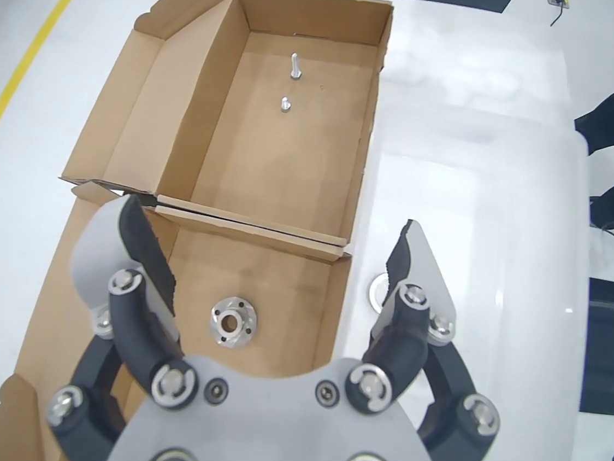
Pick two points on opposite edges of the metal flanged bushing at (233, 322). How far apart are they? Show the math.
True size ≈ 5.6 cm
Edge pixels: (233, 296), (233, 347)
Size in the image = 347 − 296 = 51 px
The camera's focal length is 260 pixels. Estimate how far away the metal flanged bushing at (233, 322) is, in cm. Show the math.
Distance = focal length × true size ÷ size in the image = 260 × 5.6 ÷ 51 = 28.5 cm
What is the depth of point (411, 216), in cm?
31.5
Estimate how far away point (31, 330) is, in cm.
40.8
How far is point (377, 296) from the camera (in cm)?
29.5
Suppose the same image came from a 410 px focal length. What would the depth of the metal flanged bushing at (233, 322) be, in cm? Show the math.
Distance = focal length × true size ÷ size in the image = 410 × 5.6 ÷ 51 = 45.0 cm
